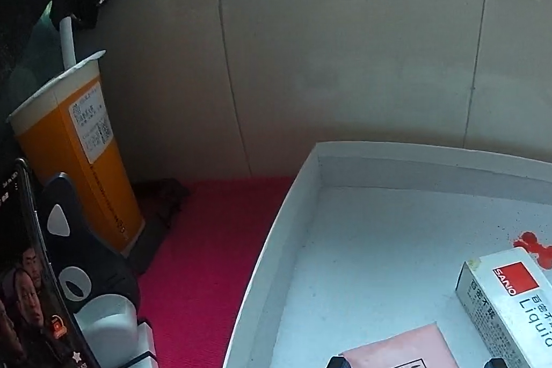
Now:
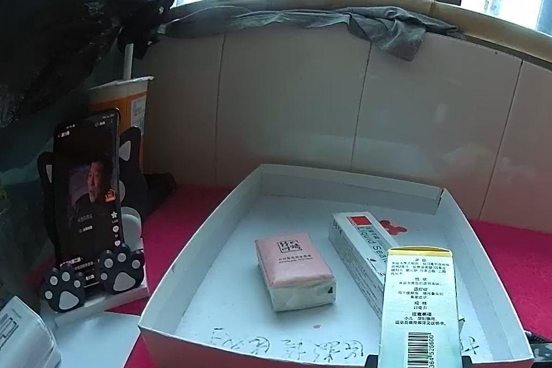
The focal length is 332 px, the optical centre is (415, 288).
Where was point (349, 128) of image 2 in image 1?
[462, 75]
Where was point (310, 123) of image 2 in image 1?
[393, 68]
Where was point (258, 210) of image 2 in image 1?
[322, 228]
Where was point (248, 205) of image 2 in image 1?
[306, 222]
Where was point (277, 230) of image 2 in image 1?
[364, 277]
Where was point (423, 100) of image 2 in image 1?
out of view
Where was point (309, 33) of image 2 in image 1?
out of view
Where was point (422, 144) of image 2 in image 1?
out of view
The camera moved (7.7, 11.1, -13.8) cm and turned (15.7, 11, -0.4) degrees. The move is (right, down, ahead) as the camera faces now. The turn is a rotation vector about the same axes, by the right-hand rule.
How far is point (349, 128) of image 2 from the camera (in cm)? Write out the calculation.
Match in image 1: (462, 75)
Lens distortion: too large to triangulate
Depth by eye ≈ 38.5 cm
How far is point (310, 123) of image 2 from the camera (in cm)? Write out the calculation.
Match in image 1: (393, 68)
Lens distortion: too large to triangulate
Depth by eye ≈ 37.3 cm
